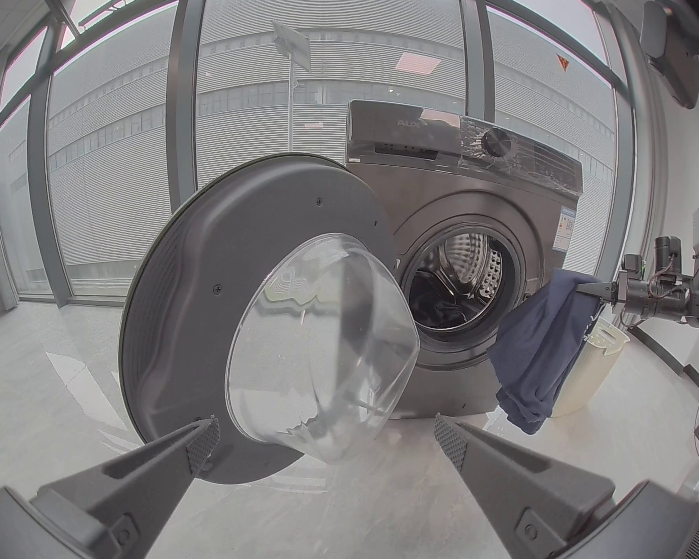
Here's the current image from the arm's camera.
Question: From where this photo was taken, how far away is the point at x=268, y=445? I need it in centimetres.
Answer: ~24.3 centimetres.

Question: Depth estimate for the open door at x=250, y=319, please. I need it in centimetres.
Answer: ~18.6 centimetres.

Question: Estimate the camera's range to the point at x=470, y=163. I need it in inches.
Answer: ~16.4 inches.

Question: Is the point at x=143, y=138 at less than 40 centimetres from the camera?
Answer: No.

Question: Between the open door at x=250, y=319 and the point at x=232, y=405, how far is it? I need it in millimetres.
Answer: ~90 millimetres.

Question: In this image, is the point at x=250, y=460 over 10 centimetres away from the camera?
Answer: Yes.

